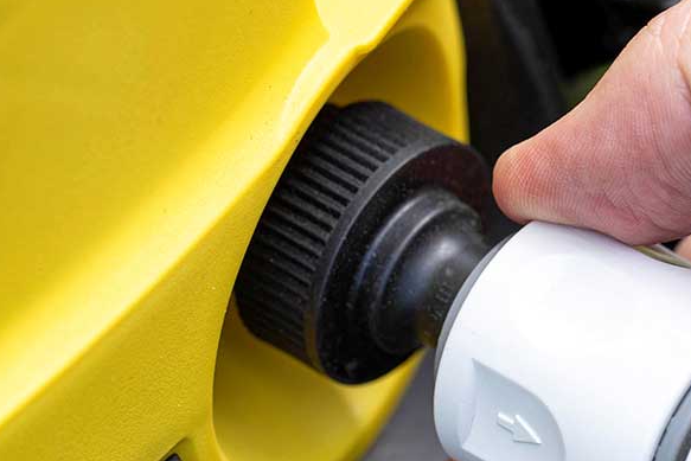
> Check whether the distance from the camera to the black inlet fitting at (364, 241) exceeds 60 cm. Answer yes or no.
no
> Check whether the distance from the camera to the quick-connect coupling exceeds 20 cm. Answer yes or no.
yes
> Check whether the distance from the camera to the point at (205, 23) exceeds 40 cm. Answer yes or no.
no
